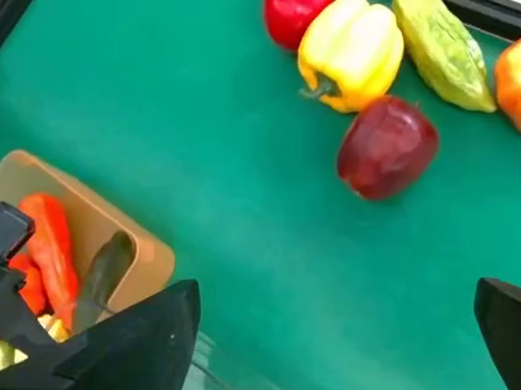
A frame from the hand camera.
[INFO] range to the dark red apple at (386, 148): 29.1 cm
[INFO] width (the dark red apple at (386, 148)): 7.3 cm
